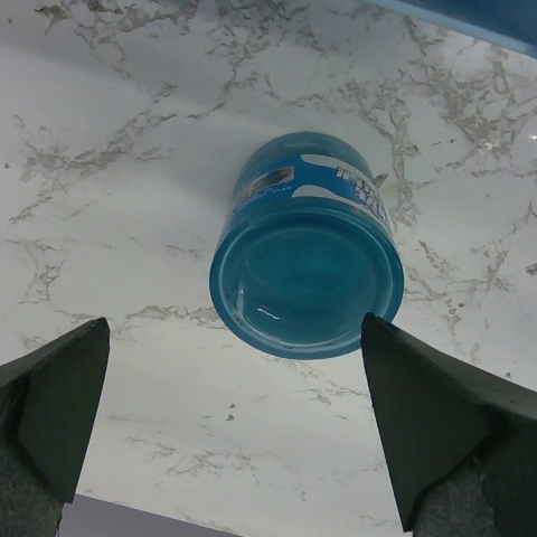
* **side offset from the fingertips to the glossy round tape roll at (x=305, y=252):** Right: 23 mm
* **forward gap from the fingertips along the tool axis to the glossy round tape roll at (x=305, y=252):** 11 mm
